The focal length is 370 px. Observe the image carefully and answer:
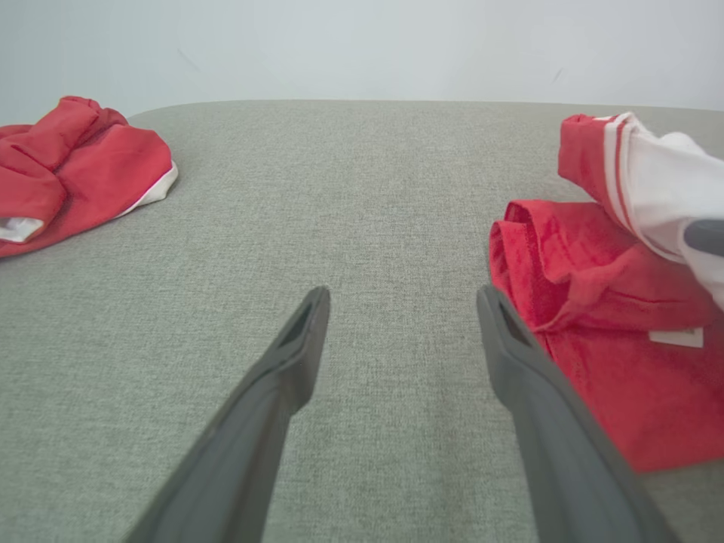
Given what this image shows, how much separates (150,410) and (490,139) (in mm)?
302

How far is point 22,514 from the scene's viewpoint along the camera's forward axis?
0.14 metres

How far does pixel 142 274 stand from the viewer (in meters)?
0.22

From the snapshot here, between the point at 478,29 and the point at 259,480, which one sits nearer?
the point at 259,480

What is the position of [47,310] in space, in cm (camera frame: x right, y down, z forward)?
(-16.9, 2.1, 20.7)

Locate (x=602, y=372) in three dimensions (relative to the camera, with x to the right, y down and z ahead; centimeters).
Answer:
(10.6, 4.4, 14.9)

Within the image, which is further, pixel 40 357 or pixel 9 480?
pixel 40 357

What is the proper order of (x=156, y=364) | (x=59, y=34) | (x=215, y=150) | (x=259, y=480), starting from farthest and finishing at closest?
(x=59, y=34) → (x=215, y=150) → (x=156, y=364) → (x=259, y=480)

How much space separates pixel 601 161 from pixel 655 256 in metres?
0.05

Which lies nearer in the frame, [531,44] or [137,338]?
[137,338]

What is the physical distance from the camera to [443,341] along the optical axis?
0.560 feet

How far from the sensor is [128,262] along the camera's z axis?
22.5 cm

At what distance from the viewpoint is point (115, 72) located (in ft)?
2.06

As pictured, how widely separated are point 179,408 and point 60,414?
5.4cm

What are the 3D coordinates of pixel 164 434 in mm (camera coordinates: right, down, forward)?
(-83, 69, 158)

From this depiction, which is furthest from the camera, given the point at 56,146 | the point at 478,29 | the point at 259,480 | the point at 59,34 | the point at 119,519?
the point at 59,34

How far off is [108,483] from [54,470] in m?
0.03

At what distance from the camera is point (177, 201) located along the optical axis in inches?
10.43

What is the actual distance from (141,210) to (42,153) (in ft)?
0.23

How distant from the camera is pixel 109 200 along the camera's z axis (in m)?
0.26

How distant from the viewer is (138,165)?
10.53 inches

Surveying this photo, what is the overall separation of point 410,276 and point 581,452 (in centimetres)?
14.3

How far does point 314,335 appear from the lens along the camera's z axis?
93 mm
